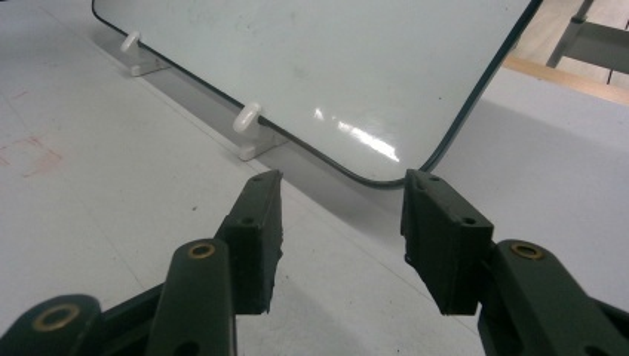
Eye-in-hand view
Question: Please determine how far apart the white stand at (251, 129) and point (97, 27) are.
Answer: 32.1 cm

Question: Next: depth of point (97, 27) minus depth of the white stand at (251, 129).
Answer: 17.7 cm

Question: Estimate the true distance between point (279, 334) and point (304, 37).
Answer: 17.4 cm

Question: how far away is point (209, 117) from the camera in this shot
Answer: 26.0 cm

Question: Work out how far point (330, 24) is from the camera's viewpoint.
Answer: 20.3 cm

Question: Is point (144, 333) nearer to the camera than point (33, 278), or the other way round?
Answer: point (144, 333)

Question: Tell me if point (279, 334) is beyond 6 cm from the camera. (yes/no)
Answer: yes

